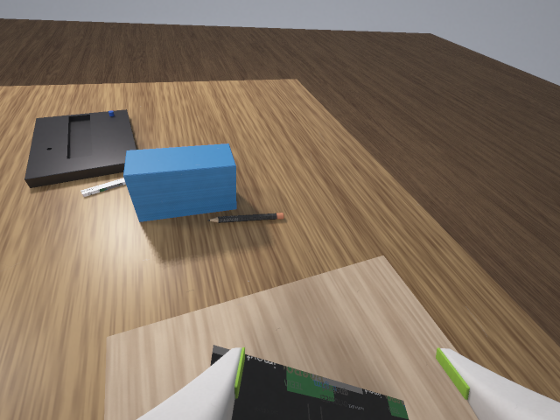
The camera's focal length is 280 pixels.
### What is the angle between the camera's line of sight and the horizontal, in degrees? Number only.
44

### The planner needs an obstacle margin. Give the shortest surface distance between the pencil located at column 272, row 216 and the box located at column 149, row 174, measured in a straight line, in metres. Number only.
0.013

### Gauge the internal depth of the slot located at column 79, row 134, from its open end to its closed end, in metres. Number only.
0.007

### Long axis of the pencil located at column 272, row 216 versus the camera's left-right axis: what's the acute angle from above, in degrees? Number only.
11

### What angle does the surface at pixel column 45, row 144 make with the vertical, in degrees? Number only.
89

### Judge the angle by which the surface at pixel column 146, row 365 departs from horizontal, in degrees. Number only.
0

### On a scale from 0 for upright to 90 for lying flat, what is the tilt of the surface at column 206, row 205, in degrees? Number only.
0

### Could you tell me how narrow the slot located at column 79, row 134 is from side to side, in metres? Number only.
0.029

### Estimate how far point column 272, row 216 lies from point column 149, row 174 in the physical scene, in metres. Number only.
0.142

